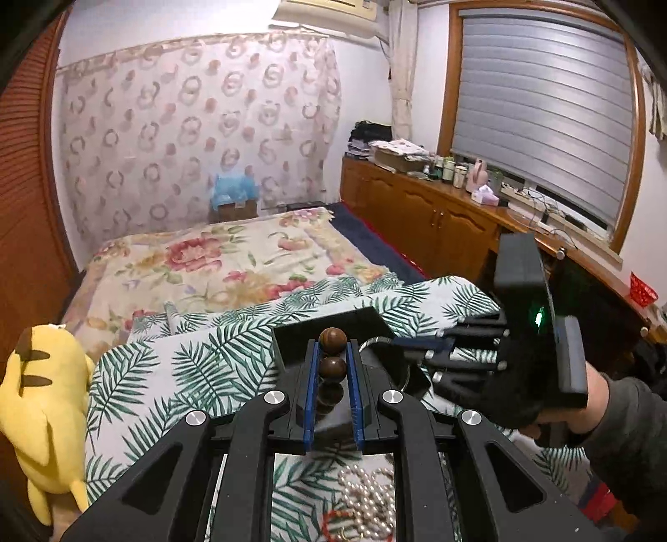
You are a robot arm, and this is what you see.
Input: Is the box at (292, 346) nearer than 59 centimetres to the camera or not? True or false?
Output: true
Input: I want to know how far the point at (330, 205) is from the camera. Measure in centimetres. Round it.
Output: 158 centimetres or so.
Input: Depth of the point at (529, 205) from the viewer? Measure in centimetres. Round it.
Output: The camera is 119 centimetres from the point at (529, 205).
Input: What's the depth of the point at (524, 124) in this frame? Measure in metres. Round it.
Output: The camera is 1.08 metres from the point at (524, 124).
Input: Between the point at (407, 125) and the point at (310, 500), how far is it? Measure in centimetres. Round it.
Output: ~232 centimetres
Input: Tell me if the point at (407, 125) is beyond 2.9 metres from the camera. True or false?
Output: false
